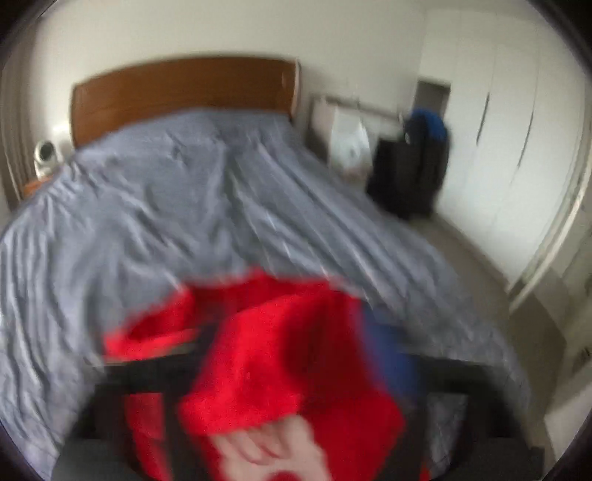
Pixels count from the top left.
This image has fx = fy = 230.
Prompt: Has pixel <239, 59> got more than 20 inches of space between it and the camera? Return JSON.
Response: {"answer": true}

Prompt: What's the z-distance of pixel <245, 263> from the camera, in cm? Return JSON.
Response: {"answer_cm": 40.8}

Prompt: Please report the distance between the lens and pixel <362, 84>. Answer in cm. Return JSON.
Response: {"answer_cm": 153.9}

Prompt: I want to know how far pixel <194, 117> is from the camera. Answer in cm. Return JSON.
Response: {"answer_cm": 102.6}

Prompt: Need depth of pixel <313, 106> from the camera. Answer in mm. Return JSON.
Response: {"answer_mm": 1511}

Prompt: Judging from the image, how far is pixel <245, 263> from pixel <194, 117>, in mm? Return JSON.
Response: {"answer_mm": 1060}

